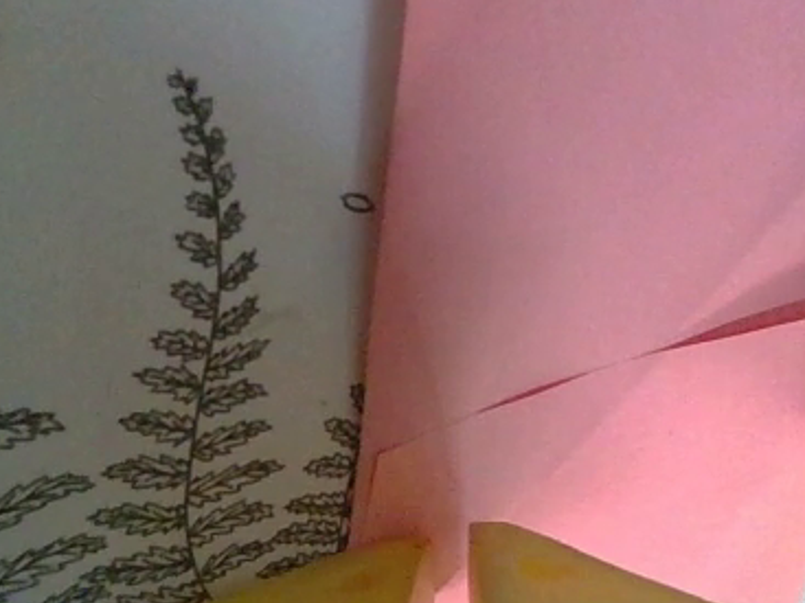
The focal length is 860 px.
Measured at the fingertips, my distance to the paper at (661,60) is 59 mm.
